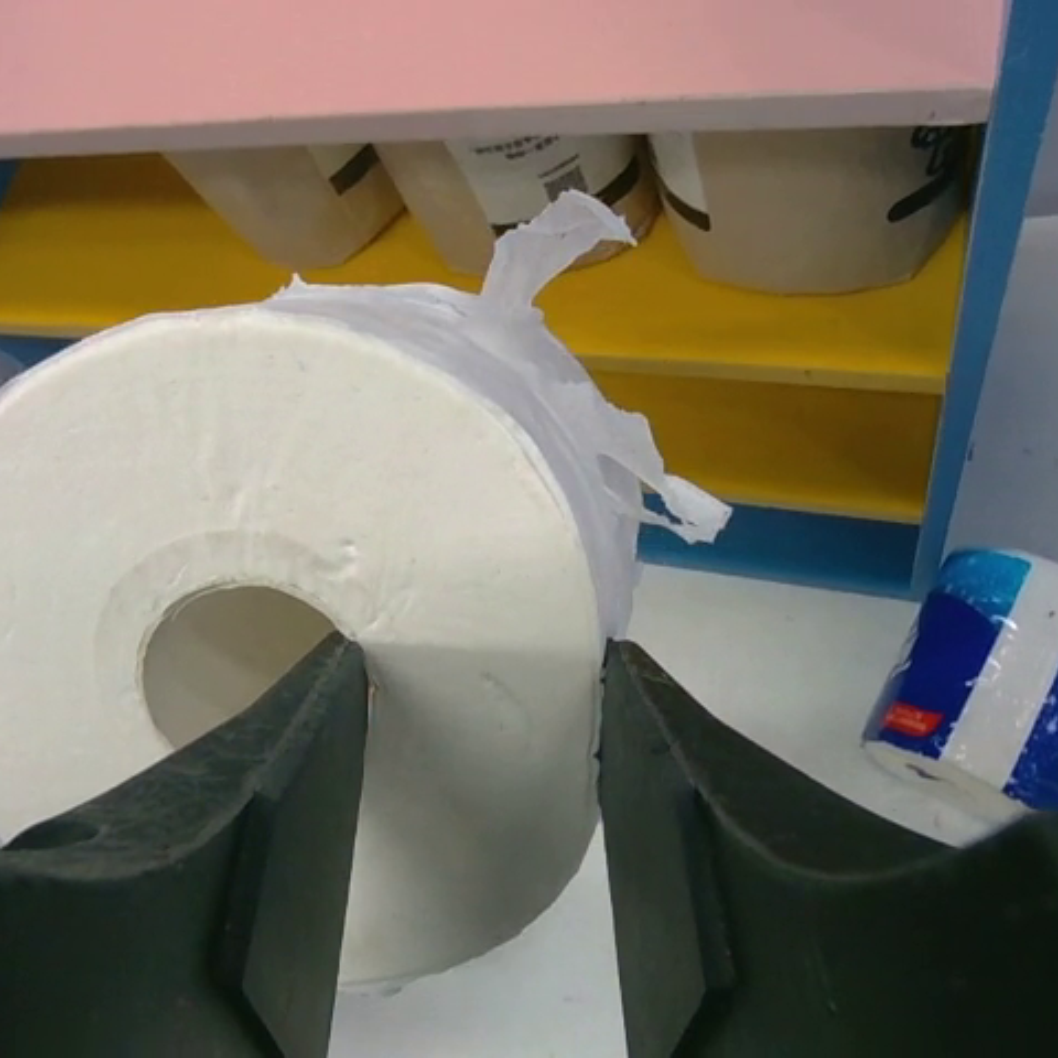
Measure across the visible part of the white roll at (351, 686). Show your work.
True size: about 10.4 cm
Edge pixels: (241, 307), (434, 971)
Apparent size = sqrt((434 - 241)^2 + (971 - 307)^2) = 691 px
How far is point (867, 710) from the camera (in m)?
0.548
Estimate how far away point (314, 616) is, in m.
0.151
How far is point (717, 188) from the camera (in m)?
0.303
